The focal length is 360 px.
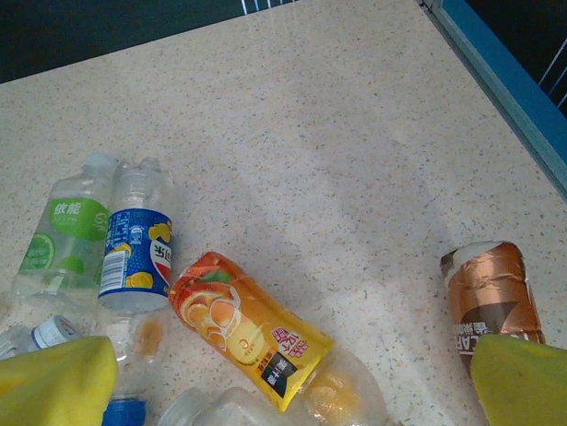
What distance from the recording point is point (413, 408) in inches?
10.39

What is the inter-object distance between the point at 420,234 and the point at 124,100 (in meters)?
0.411

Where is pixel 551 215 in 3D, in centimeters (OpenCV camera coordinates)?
(24.3, 0.2, 32.0)

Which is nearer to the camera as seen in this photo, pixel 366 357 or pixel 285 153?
pixel 366 357

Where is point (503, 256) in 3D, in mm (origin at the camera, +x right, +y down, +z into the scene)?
(152, 30, 245)

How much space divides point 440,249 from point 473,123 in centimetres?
15.6

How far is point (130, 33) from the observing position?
52.8cm

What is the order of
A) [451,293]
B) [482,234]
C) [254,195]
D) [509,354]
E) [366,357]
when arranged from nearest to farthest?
[509,354]
[451,293]
[366,357]
[482,234]
[254,195]

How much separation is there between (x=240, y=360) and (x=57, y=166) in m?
0.353

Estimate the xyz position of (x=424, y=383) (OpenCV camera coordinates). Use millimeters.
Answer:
(108, 130, 271)

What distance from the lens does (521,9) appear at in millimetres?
405

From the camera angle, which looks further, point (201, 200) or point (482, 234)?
point (201, 200)

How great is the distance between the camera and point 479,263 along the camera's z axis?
0.248m

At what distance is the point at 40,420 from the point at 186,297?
0.210 metres

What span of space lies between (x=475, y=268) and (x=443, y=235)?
81 millimetres

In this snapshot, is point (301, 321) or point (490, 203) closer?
point (301, 321)

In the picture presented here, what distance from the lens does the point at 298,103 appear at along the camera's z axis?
17.11 inches

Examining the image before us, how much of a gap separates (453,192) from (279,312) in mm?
208

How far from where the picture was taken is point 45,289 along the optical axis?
0.303 metres

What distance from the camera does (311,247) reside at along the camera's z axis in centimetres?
34.0

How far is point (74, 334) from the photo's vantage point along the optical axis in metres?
0.310

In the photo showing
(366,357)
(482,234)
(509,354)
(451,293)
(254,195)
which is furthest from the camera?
(254,195)

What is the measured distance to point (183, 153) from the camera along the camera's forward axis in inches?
16.64
